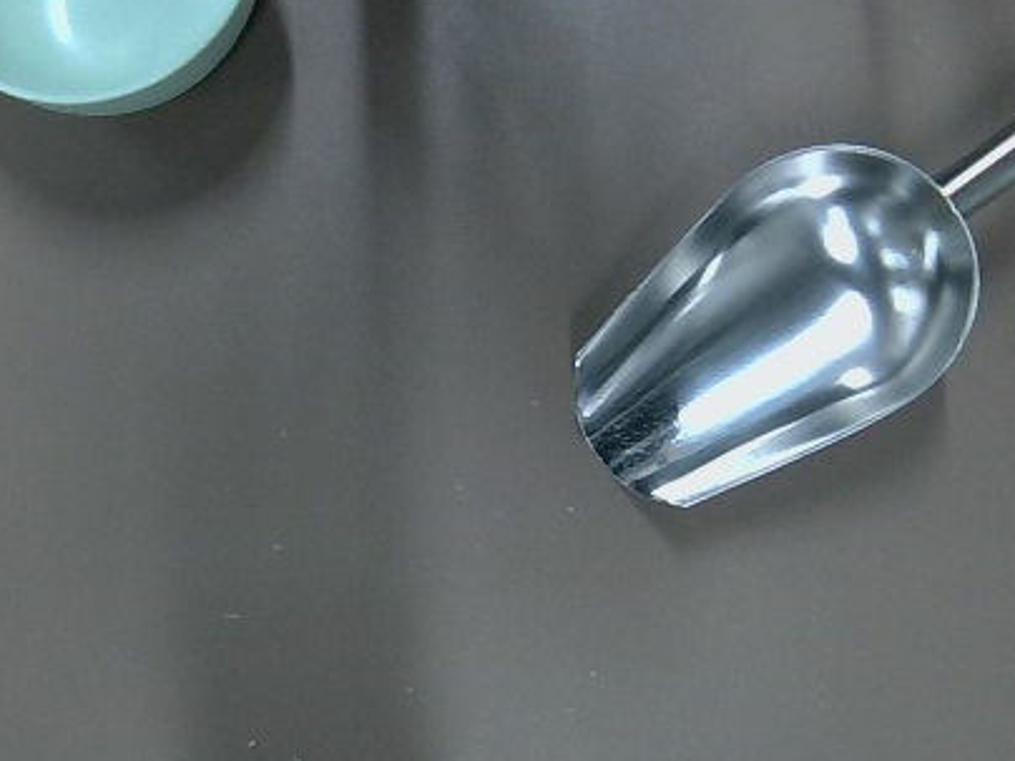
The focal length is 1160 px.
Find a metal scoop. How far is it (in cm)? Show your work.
Pixel: (810, 310)
Edge pixels: (801, 152), (972, 322)
Size in the image = √((972 − 801)² + (322 − 152)²) = 241 px
True size ≈ 8.3 cm
Distance = focal length × true size / size in the image = 1160 × 8.3 / 241 = 40.0 cm
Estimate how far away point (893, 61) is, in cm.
44.8
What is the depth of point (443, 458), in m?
0.451
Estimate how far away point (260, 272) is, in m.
0.462
